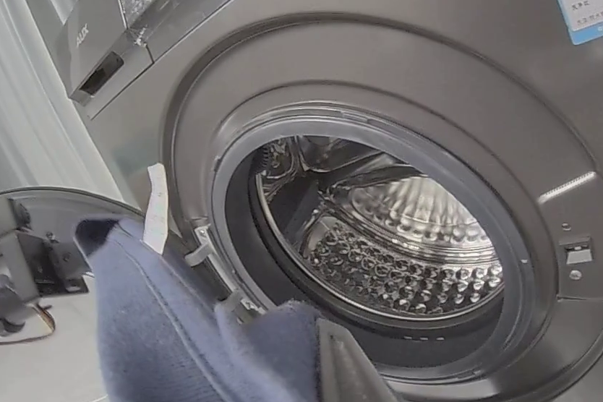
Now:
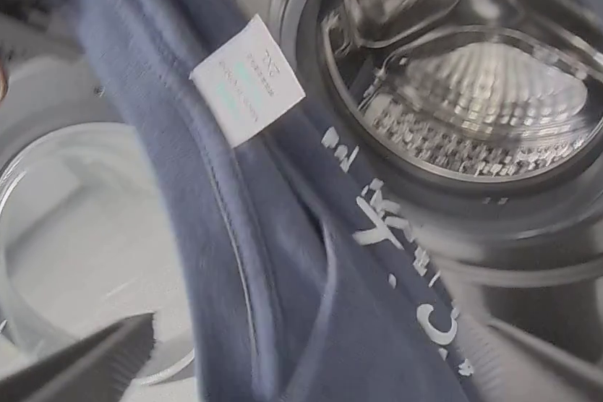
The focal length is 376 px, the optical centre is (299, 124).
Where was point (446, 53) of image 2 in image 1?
[385, 182]
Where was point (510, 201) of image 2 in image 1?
[430, 341]
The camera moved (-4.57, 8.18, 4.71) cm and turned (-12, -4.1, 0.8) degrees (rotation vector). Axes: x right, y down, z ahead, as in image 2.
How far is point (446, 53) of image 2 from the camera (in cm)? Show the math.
Match in image 1: (385, 182)
Lens distortion: too large to triangulate
Depth by eye ≈ 59.7 cm
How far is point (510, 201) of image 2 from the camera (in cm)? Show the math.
Match in image 1: (430, 341)
Lens distortion: too large to triangulate
Depth by eye ≈ 37.4 cm
